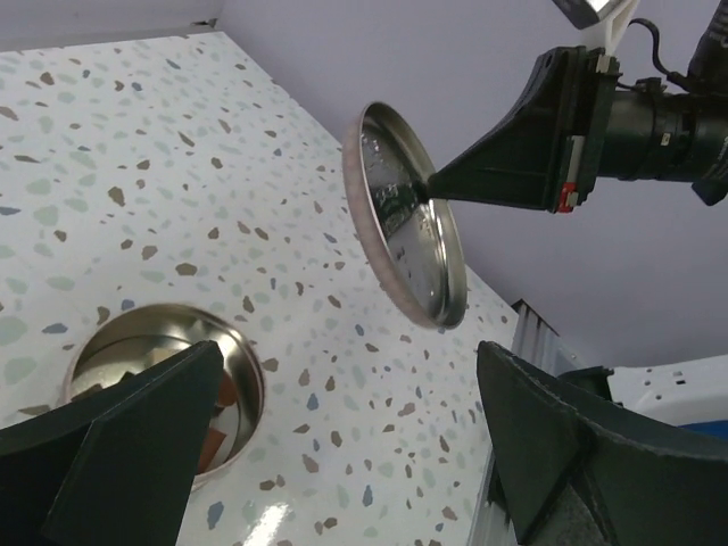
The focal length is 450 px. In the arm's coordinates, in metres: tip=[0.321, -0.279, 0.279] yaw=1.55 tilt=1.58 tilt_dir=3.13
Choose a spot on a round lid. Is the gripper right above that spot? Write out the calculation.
Round lid: pixel (405, 230)
Going straight down, the gripper lands at: (155, 522)
Error right in the image ≈ 0.054 m
Error up in the image ≈ 0.122 m
Image right, in the arm's axes = (cos(yaw), sin(yaw)) = (cos(1.55), sin(1.55)) = (0.021, 1.000)
Image up, in the arm's axes = (-sin(yaw), cos(yaw)) = (-1.000, 0.021)
Move = error right * image right + error up * image up = 0.054 * (0.021, 1.000) + 0.122 * (-1.000, 0.021) = (-0.121, 0.057) m
Target = tip + move = (0.321, -0.279) + (-0.121, 0.057) = (0.200, -0.222) m
Distance to move = sqrt((-0.121)^2 + 0.057^2) = 0.134 m
Lined up (within 0.02 m)? 0.134 >= 0.02, so no
